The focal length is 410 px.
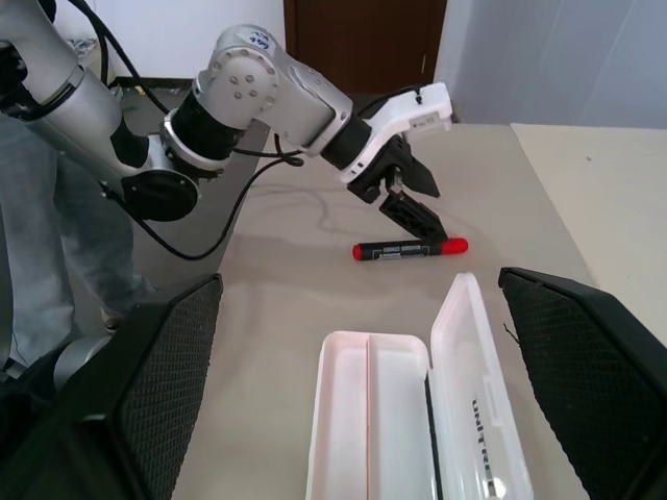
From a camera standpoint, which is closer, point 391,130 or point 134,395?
point 134,395

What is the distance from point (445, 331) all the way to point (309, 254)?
174 mm

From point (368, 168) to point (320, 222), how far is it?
0.124 meters

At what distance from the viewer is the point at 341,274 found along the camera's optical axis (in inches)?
16.17

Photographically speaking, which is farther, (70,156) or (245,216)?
(245,216)

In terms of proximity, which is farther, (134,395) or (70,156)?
(70,156)

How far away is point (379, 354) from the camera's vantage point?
0.340m

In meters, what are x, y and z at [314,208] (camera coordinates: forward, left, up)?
(0.482, 0.016, 0.045)

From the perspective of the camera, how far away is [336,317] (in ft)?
1.219

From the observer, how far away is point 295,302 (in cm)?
38.4

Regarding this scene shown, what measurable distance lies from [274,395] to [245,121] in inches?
8.54

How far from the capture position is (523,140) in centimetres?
63.9

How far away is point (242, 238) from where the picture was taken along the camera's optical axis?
1.454ft

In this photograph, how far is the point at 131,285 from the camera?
3.438ft

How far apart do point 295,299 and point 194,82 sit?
0.204 metres

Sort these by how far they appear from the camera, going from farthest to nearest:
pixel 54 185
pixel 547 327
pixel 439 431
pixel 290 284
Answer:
pixel 54 185
pixel 290 284
pixel 439 431
pixel 547 327

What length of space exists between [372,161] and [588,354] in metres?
0.300

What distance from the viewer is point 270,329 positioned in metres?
0.360

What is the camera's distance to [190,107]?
325 millimetres

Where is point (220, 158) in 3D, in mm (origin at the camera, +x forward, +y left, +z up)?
(358, 94, 77)

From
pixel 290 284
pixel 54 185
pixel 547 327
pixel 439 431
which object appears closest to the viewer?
pixel 547 327

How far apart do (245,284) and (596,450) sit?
1.157ft

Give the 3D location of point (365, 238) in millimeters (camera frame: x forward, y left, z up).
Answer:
(446, -41, 10)
